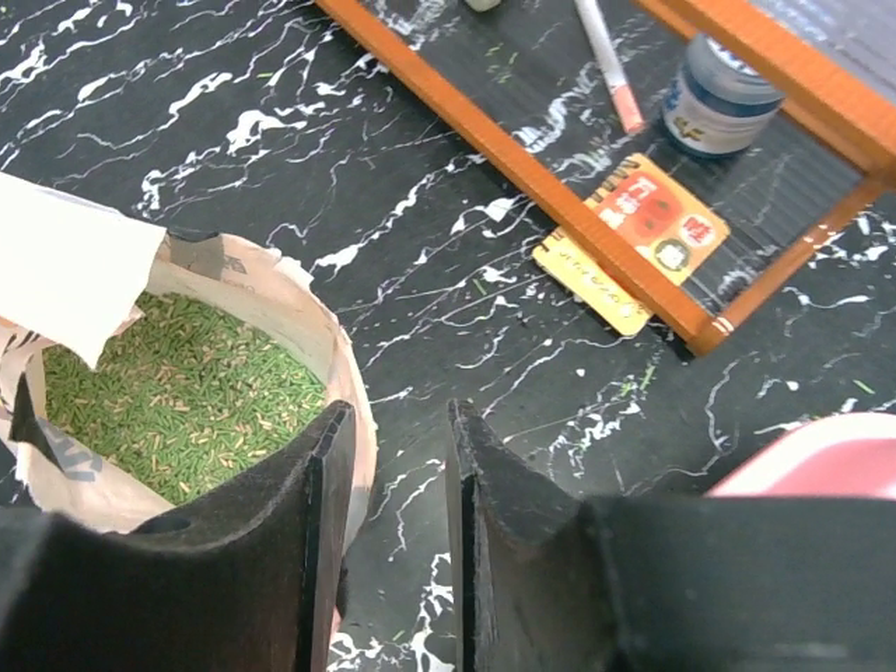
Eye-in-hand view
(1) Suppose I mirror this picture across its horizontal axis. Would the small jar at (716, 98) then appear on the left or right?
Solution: right
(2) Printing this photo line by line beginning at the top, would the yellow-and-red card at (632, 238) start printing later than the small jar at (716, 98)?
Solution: yes
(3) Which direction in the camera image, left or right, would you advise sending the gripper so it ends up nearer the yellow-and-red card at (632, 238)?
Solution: right
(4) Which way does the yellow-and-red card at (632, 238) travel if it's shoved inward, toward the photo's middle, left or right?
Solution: left
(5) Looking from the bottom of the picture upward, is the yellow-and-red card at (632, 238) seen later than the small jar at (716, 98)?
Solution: no
